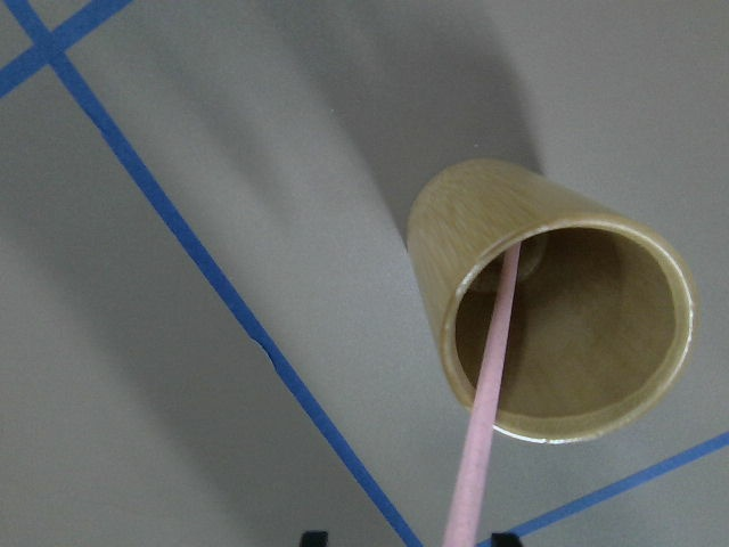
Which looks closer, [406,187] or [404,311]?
[406,187]

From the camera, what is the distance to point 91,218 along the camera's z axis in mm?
282

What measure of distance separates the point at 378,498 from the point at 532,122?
0.822 feet

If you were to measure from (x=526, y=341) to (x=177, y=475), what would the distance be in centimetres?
24.4

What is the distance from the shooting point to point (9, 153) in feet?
0.886

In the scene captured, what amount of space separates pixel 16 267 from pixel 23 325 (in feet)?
0.118

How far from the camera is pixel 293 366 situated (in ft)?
1.030

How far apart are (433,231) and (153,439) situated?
0.768ft

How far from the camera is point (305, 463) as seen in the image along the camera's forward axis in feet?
1.106

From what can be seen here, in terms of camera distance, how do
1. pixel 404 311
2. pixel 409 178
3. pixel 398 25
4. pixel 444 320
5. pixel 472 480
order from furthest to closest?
pixel 404 311
pixel 409 178
pixel 398 25
pixel 444 320
pixel 472 480

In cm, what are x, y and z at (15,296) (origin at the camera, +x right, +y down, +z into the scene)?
(-19.8, 1.4, 29.7)

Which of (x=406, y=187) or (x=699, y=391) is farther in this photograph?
(x=699, y=391)

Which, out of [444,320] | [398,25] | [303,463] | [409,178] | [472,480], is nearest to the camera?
[472,480]

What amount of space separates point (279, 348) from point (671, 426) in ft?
0.815

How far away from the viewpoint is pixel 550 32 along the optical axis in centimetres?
25.3

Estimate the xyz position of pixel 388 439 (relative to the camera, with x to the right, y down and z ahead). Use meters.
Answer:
(0.015, 0.105, 0.331)

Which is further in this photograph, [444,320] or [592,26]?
[592,26]

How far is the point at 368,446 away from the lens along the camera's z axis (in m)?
0.333

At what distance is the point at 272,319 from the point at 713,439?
0.287 metres

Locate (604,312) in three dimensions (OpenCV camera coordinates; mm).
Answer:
(95, 16, 210)

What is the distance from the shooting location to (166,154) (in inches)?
10.68

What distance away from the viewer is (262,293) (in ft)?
0.977

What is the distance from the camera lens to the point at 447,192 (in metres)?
0.233
